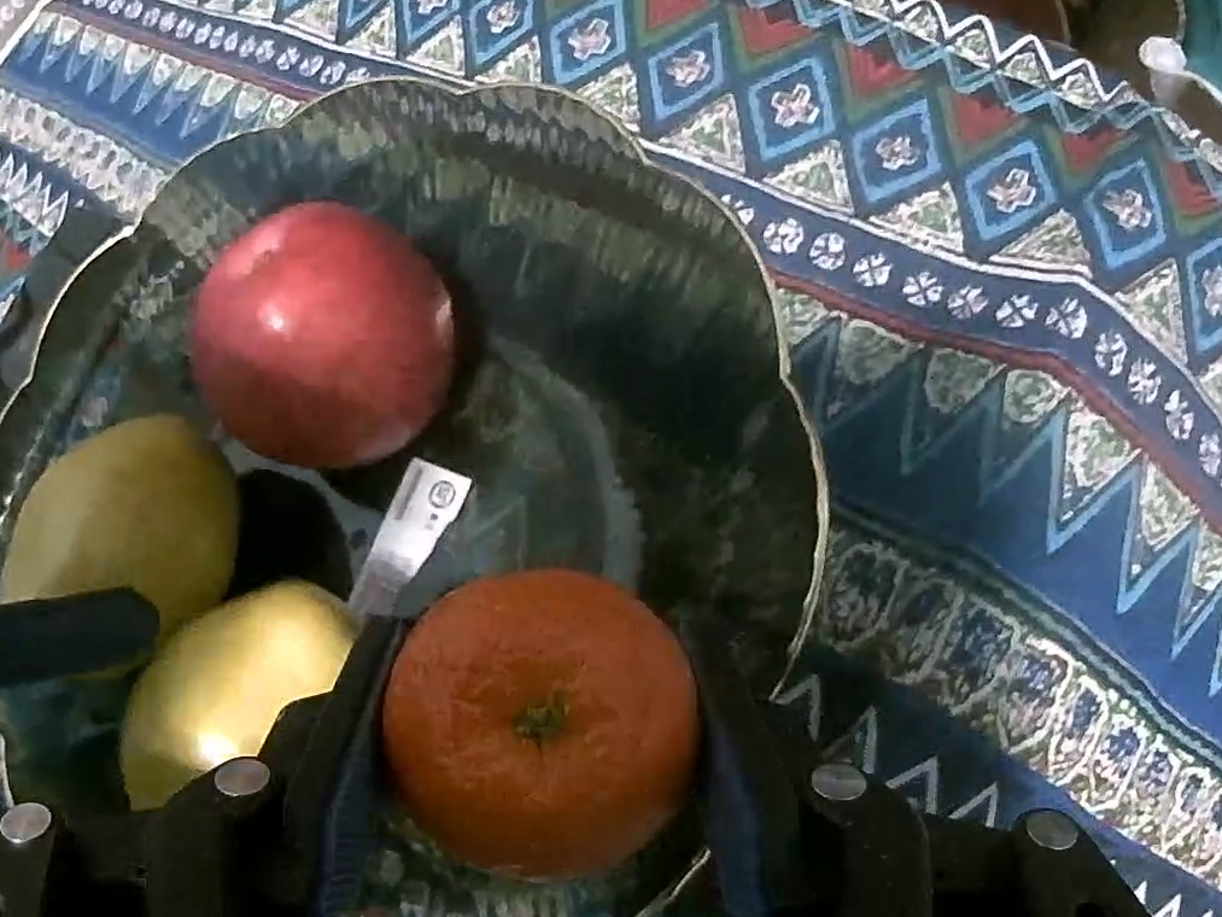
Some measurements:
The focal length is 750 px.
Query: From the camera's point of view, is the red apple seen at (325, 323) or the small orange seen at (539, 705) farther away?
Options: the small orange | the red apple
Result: the red apple
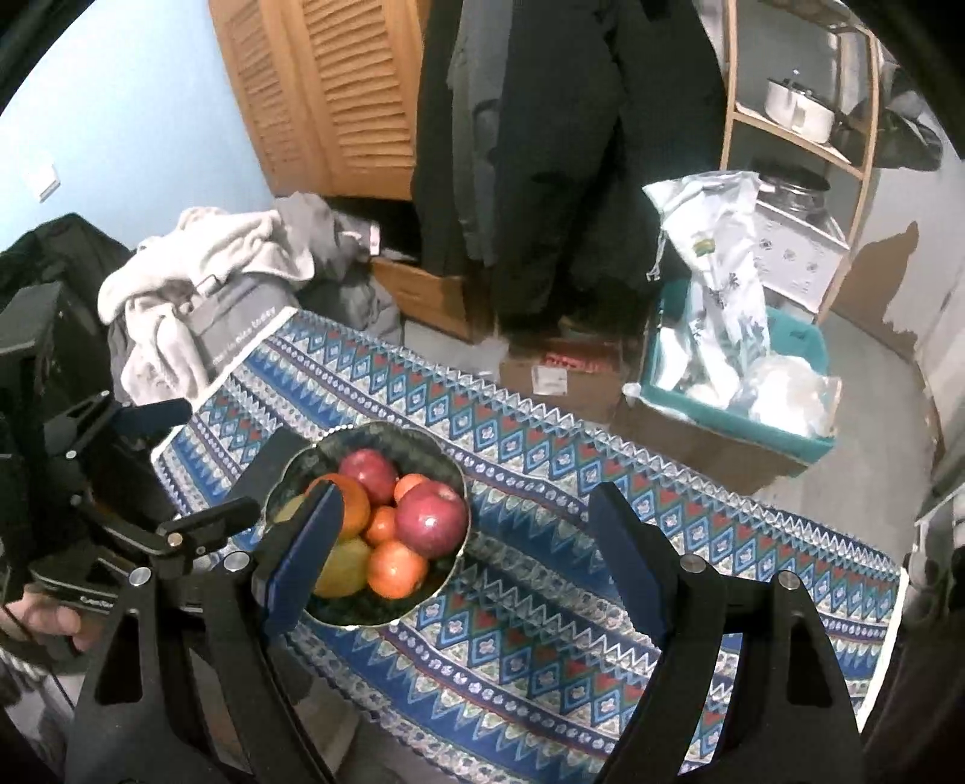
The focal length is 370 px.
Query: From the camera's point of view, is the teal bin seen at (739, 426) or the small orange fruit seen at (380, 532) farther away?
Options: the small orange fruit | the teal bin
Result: the teal bin
